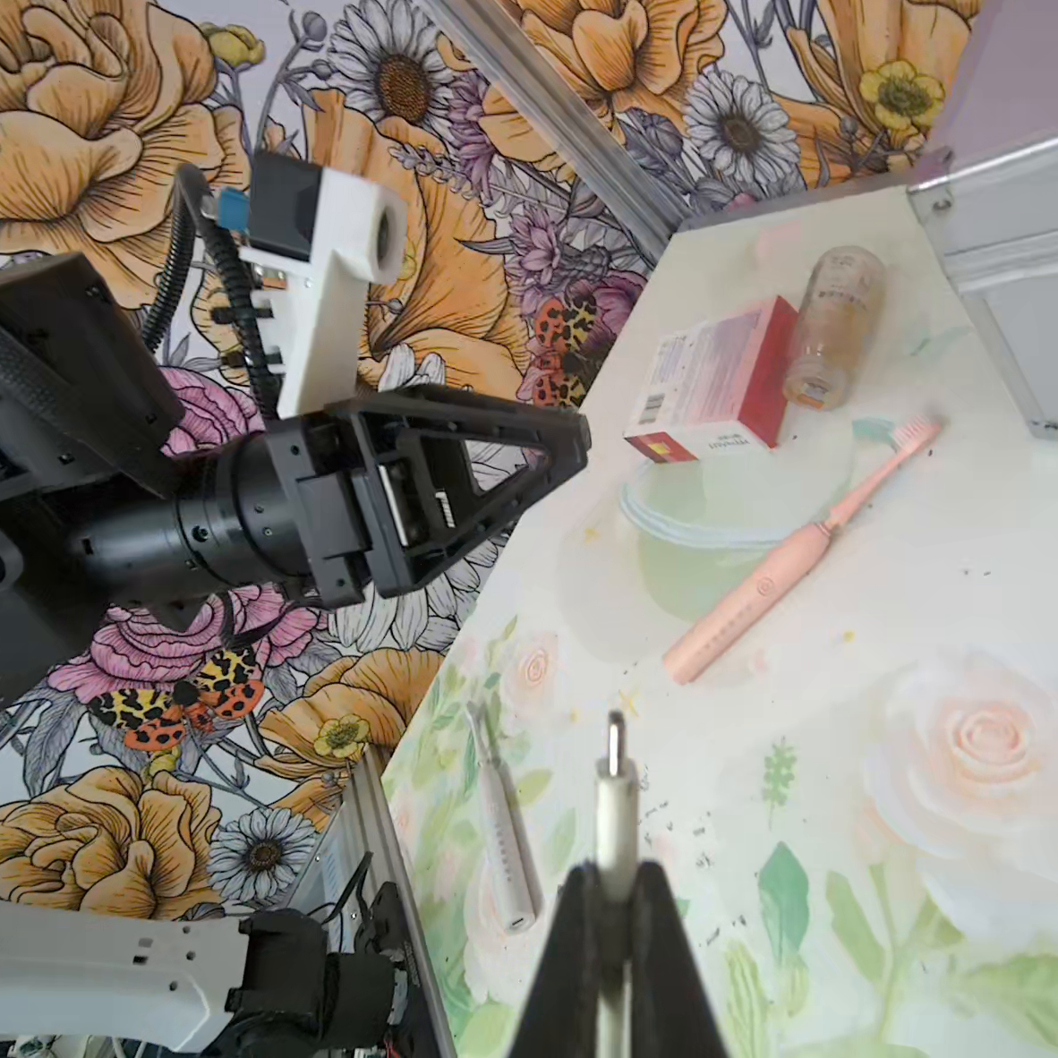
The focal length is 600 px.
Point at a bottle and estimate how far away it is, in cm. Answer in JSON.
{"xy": [847, 284], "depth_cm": 40.7}
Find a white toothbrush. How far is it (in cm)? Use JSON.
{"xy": [507, 869], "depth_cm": 46.5}
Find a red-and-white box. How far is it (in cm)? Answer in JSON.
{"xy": [710, 403], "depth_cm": 46.5}
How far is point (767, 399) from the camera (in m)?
0.455
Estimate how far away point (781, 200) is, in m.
0.598
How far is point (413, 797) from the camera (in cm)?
65.3
